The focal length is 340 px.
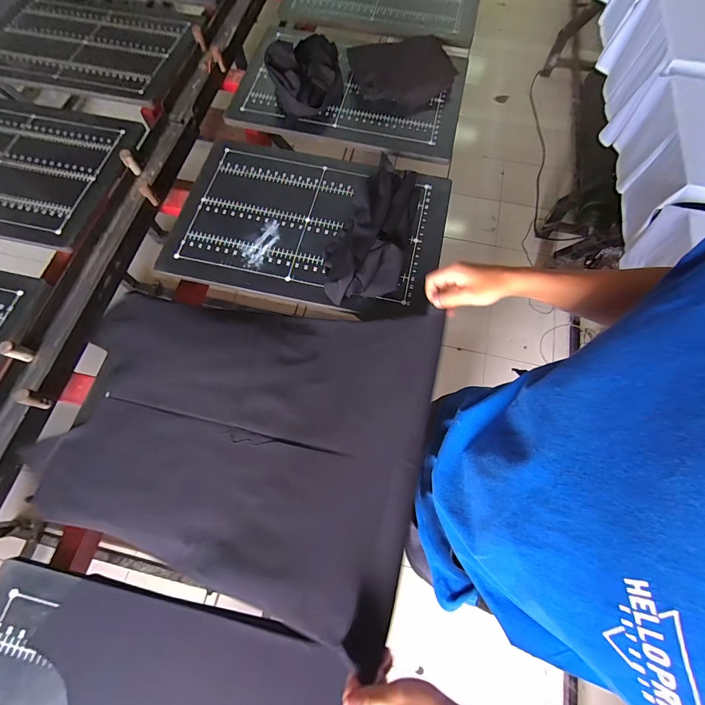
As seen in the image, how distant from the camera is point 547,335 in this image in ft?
5.339

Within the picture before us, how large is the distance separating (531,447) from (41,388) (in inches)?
31.67

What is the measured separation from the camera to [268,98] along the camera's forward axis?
3.142ft

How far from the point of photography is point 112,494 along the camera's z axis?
0.583 metres

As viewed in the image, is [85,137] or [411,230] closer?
[411,230]

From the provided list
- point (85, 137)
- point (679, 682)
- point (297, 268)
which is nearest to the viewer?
point (679, 682)

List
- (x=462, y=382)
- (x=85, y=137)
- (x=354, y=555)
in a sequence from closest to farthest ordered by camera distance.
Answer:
(x=354, y=555), (x=85, y=137), (x=462, y=382)

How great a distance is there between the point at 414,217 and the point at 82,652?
0.980 metres

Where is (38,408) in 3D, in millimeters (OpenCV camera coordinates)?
(-562, 100, 615)

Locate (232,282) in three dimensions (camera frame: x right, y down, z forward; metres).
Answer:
(-0.259, -0.151, 0.742)

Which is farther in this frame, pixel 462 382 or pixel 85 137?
pixel 462 382

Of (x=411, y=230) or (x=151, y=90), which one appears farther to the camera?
(x=151, y=90)

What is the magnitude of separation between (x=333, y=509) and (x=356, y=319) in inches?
13.98

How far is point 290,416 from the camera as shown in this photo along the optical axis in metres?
0.603

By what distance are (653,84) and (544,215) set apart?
3.387 ft

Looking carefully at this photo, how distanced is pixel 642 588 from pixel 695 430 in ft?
0.320

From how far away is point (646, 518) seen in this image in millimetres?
209

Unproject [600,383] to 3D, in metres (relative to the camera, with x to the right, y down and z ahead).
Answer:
(0.198, 0.025, 0.274)

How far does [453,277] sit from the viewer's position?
0.519 m

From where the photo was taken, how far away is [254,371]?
2.123 feet

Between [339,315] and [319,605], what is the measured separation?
1.592 feet

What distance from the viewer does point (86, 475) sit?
1.957 feet

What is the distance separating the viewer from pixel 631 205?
3.435 ft
